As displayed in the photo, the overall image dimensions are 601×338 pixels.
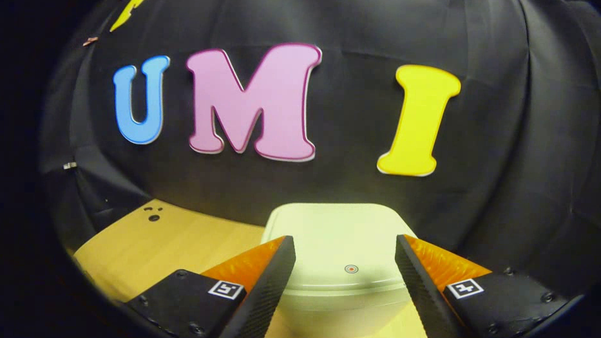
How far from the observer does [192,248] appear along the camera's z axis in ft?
1.834

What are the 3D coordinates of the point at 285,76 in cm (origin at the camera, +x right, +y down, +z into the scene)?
(-4.1, -22.1, 40.3)

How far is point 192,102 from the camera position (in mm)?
465

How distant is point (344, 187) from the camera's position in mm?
521

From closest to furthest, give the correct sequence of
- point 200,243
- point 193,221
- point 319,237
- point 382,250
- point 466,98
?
point 382,250 → point 319,237 → point 466,98 → point 200,243 → point 193,221

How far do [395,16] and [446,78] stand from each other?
19.9 centimetres

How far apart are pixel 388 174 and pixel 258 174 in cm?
33.3

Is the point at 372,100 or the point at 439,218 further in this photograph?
the point at 439,218

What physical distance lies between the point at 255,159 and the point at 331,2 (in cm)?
46.6

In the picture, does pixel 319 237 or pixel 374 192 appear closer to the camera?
pixel 319 237

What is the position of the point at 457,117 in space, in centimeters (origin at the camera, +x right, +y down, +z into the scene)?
(36.1, -13.3, 36.8)

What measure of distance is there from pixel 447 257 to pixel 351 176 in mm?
411

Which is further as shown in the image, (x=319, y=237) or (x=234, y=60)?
(x=234, y=60)

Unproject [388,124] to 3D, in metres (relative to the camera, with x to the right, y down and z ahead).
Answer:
(0.191, -0.110, 0.415)

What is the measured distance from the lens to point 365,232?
0.834 ft

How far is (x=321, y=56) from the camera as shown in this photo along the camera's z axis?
14.60 inches

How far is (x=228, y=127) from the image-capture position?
485 millimetres

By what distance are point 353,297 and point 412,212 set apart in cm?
47.2

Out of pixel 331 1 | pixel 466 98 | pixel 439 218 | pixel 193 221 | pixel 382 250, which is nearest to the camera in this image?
pixel 382 250

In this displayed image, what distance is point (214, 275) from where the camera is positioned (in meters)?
0.094

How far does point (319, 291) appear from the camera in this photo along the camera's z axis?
16.5 cm

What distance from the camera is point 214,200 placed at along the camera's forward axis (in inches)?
26.22

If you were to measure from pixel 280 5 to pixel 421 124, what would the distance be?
0.461 m
